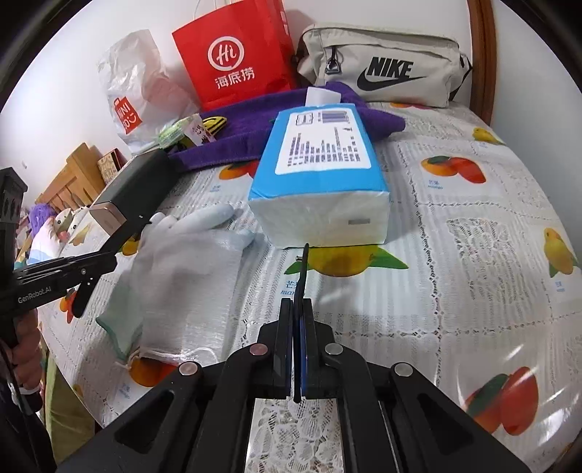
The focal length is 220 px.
<question>How far away from the viewer does the blue tissue pack @ (x=320, y=175) sit? Measure in millimeters. No need to be exact.</question>
<answer>134</answer>
<question>In terms of distance to the camera, which is greater: the spot at (x=192, y=108) or the glove @ (x=182, y=269)?</question>
<answer>spot at (x=192, y=108)</answer>
<question>Less than 150 mm from the camera: is that where the spot at (x=262, y=437) is? Yes or no?</question>
<answer>yes</answer>
<question>Is the spot at (x=185, y=148) nearer the camera than the spot at (x=271, y=109) is? Yes or no?</question>
<answer>yes</answer>
<question>What's the range from the camera to the spot at (x=343, y=218)? Measure in millimeters. No need to be exact.</question>
<answer>142</answer>
<question>In this picture, how far from the camera is the spot at (x=280, y=108)? Measure in millimeters. No need to be exact.</question>
<answer>383</answer>
<question>How far away does the spot at (x=347, y=229) sit from the point where this was shot? Measure in millimeters. No need to be exact.</question>
<answer>151</answer>
